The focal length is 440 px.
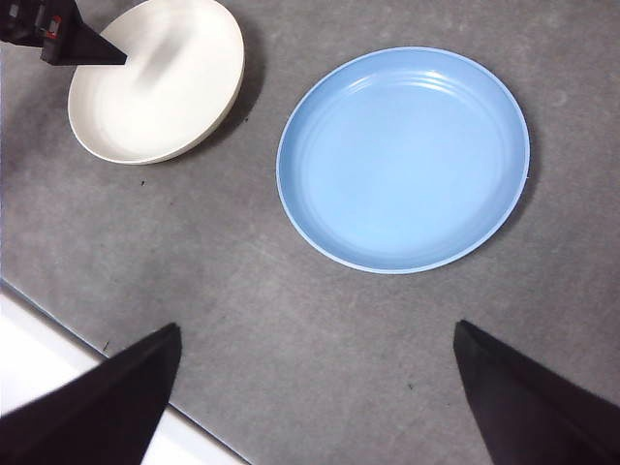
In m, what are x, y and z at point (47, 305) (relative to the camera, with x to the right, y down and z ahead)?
(-0.257, 0.071, 0.419)

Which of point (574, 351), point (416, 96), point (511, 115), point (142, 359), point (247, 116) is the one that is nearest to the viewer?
point (142, 359)

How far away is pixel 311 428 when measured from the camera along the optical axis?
326mm

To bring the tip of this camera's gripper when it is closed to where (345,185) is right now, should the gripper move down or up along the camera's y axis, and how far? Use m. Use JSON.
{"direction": "up", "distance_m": 0.069}

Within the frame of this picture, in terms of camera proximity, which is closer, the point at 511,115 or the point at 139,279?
the point at 511,115

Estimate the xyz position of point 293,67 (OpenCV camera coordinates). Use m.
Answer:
(-0.024, -0.162, 0.433)

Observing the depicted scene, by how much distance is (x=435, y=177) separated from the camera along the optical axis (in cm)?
35.7

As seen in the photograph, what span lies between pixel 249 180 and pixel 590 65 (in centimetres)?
30.5

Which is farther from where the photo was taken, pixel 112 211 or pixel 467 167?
pixel 112 211

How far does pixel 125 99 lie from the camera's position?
46.8 centimetres

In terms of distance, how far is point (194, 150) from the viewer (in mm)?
434

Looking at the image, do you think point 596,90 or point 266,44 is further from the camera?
point 266,44

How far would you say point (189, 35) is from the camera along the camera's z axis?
0.468 metres

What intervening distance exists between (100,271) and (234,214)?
0.466 feet

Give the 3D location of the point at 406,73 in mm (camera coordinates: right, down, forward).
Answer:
(78, -139, 386)

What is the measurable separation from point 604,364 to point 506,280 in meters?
0.081

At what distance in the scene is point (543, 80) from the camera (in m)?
0.365

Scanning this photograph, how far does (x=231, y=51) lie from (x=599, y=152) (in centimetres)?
34.2

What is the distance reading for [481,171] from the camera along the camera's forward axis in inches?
13.72

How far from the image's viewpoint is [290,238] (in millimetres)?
379

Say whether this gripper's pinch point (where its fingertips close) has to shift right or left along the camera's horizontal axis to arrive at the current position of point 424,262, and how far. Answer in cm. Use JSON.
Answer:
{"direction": "right", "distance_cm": 8.0}

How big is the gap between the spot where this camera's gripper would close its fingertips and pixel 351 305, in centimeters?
22.8

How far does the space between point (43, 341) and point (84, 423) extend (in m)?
0.398

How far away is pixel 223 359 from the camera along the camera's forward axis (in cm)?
36.0

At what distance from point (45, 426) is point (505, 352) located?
9.3 centimetres

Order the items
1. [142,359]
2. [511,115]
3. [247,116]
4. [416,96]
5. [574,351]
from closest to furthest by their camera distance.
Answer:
[142,359]
[574,351]
[511,115]
[416,96]
[247,116]

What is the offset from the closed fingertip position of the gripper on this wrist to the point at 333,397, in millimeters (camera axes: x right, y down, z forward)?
(11, 96, 206)
